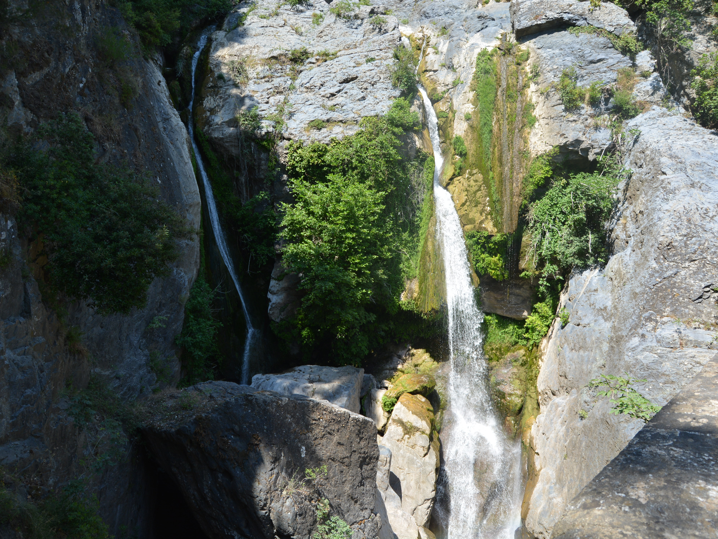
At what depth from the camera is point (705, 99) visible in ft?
38.1

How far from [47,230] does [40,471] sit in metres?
3.06

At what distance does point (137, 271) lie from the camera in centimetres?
628

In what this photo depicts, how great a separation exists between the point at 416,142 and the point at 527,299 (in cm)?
581

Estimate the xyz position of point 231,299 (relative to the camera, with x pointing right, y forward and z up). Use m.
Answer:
(-3.44, 11.42, -0.81)

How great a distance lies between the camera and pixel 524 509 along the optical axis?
946 centimetres

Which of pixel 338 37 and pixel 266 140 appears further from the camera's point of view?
pixel 338 37

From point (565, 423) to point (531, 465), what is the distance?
197 centimetres

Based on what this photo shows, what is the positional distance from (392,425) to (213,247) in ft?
21.5

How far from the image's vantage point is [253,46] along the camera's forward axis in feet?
46.5

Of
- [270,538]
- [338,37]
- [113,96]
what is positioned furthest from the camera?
[338,37]

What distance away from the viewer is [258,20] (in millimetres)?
15037

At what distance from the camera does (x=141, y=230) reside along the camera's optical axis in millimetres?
6414

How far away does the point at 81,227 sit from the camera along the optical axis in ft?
19.7

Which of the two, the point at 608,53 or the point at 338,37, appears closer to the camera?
the point at 608,53

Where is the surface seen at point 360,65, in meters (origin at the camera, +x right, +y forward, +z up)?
(0.06, 13.74, 6.64)

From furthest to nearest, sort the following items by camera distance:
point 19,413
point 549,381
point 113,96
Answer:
point 549,381 > point 113,96 > point 19,413

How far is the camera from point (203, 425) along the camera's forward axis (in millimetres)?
6091

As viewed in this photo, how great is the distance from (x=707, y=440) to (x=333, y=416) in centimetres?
533

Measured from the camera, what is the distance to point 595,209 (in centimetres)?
1024

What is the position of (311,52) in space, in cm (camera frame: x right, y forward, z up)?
(-161, 1446, 744)

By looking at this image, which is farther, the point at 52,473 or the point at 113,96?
the point at 113,96

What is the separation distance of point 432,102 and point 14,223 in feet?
41.7
